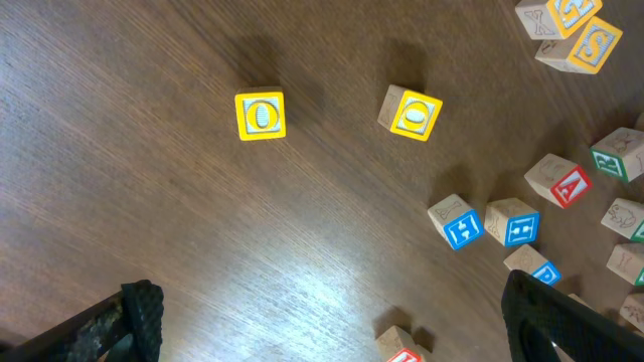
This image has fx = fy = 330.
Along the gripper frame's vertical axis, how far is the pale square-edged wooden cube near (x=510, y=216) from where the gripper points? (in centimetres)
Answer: down: 7.7
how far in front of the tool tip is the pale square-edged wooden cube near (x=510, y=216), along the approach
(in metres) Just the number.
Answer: 0.166
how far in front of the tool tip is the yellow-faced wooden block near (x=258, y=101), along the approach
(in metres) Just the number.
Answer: 0.137
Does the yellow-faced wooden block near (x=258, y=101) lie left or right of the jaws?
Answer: left
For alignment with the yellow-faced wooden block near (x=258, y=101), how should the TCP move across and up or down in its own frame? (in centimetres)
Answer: left: 4.0, up: 2.7
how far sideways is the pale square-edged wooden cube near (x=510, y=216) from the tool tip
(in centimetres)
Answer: right: 16.2
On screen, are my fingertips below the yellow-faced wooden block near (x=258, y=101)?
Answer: yes
